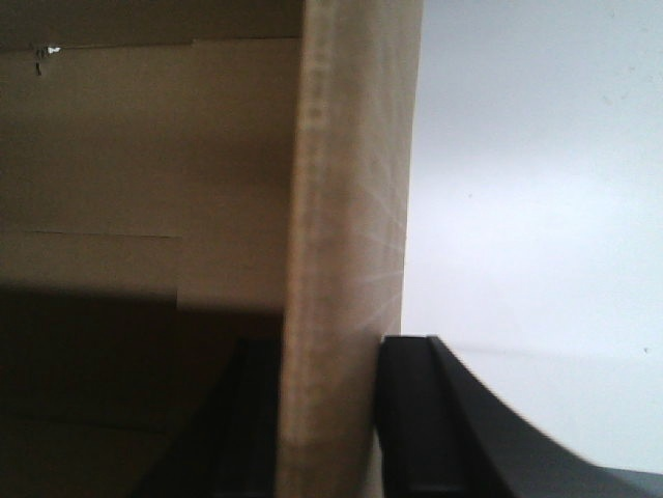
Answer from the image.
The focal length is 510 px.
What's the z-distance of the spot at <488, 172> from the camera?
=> I'd say 42.2 centimeters.
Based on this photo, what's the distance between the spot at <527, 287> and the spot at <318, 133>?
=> About 37.7 centimeters apart.
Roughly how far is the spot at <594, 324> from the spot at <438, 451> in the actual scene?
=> Somewhere around 36.7 centimeters.
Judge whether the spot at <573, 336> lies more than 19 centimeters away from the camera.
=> yes
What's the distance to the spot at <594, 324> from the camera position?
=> It's about 39.0 centimeters away.
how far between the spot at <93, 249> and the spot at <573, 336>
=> That's roughly 36.3 centimeters.
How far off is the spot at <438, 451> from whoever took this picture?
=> Roughly 7.4 centimeters from the viewpoint.
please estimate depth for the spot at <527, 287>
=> It's roughly 40.4 centimeters from the lens.
